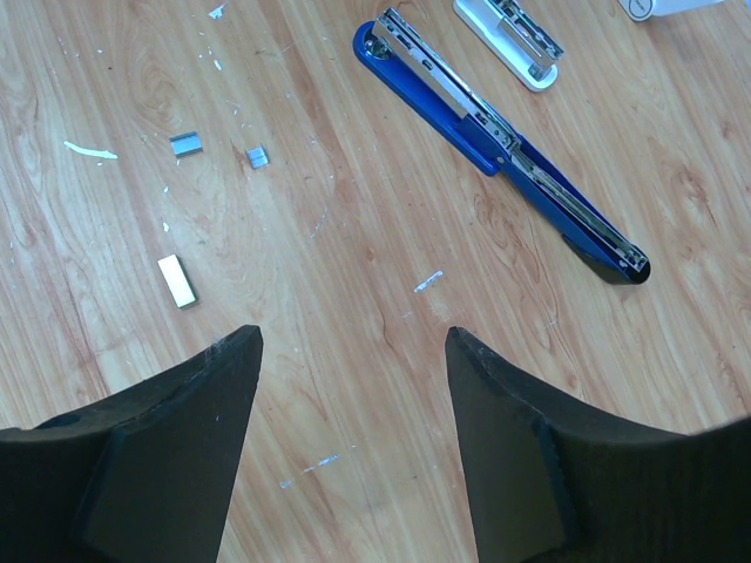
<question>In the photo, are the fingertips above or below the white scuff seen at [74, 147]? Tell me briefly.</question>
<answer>In the photo, the fingertips are below the white scuff seen at [74, 147].</answer>
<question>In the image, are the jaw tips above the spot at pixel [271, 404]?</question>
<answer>Yes.</answer>
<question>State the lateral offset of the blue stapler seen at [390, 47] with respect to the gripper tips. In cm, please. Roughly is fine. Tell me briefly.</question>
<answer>Something like 2 centimeters right.</answer>
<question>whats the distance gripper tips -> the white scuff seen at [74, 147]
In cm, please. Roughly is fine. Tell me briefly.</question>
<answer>Around 27 centimeters, I'd say.</answer>
